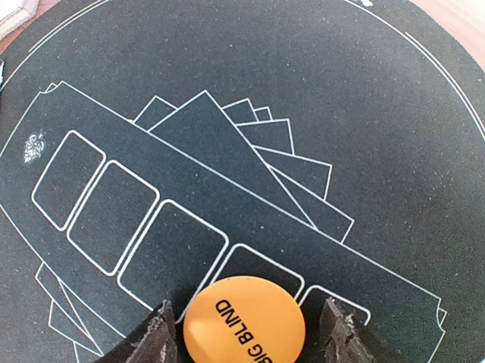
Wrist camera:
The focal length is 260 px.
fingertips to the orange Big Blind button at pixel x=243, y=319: 0.6 centimeters.
